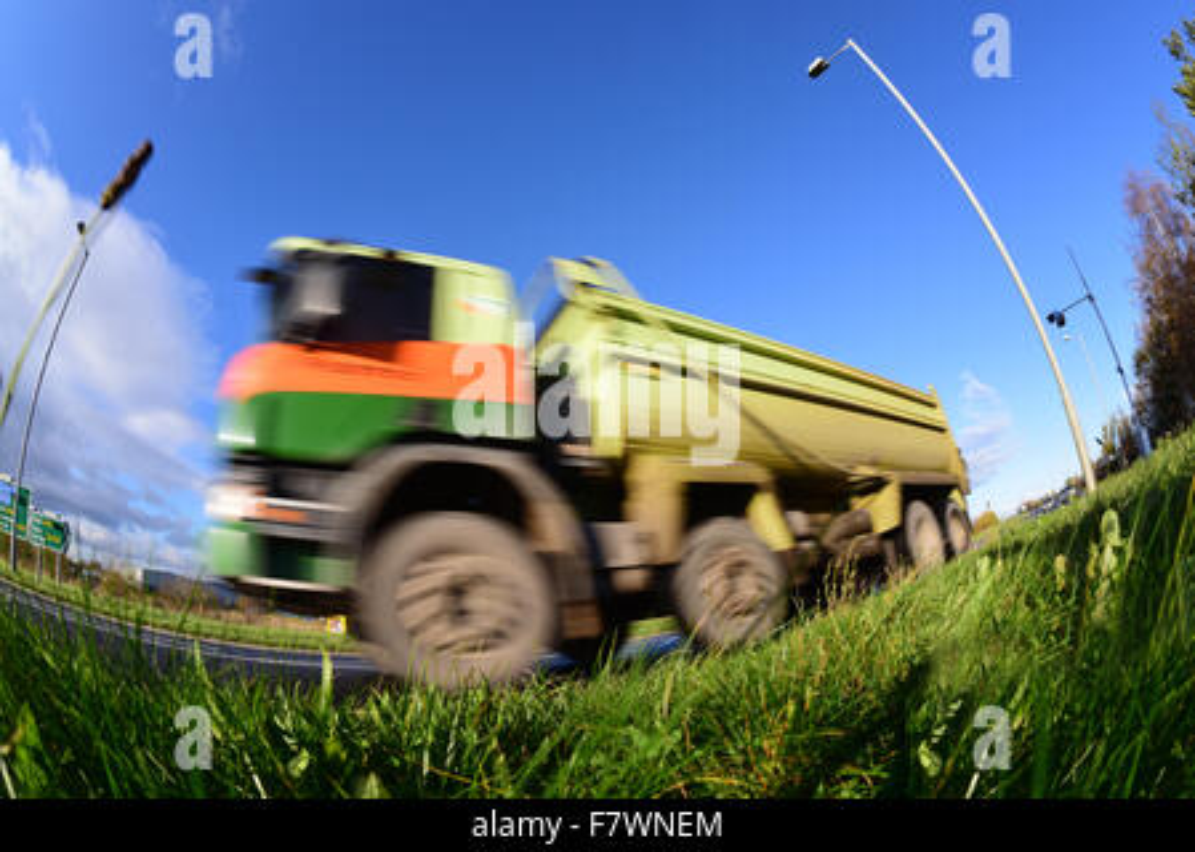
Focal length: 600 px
| point (291, 443) distance from lens | 13.0 ft |
| depth reading for the truck cab located at (347, 398) | 13.4 ft |
| point (746, 563) camera range | 16.3 ft |
| sensor-to-point (491, 299) distance | 16.5 ft |
